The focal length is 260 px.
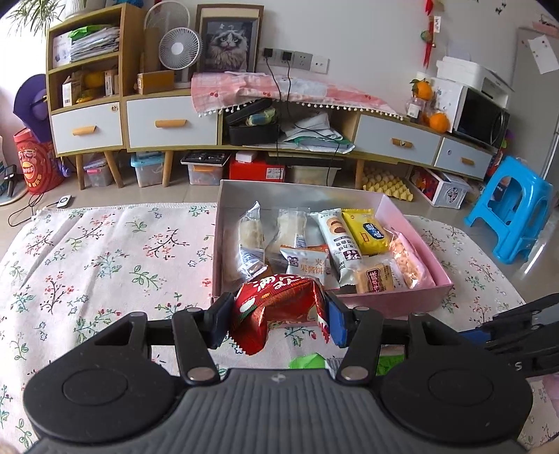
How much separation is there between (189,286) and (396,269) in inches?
9.05

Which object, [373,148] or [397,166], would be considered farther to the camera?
[397,166]

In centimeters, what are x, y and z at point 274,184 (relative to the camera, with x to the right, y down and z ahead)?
(-0.4, -7.1, 34.9)

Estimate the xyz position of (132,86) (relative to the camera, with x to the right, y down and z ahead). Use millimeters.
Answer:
(-569, -594, 779)

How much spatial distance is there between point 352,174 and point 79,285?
125.1cm

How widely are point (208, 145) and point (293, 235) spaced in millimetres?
783

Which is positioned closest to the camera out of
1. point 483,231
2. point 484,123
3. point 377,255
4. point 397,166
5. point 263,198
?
point 377,255

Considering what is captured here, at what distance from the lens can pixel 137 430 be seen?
36mm

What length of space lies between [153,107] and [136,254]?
30.54 inches

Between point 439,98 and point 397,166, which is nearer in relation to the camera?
point 439,98

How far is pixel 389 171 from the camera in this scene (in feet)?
4.475

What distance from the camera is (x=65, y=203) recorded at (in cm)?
83.8

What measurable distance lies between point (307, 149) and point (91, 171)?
0.952m

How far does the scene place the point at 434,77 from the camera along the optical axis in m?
0.986

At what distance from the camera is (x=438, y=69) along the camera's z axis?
37.75 inches

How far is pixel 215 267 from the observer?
21.1cm

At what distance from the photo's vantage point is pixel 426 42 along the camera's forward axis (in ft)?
2.962

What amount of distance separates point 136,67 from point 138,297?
1001mm

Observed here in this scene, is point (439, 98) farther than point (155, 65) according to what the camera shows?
Yes

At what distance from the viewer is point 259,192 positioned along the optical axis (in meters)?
0.351

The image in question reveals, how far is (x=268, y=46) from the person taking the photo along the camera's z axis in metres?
0.928

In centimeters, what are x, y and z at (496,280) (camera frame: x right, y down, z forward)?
(36.1, 7.2, 30.9)

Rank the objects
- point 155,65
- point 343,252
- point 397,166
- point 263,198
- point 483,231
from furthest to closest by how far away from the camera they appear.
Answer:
point 397,166, point 483,231, point 155,65, point 263,198, point 343,252
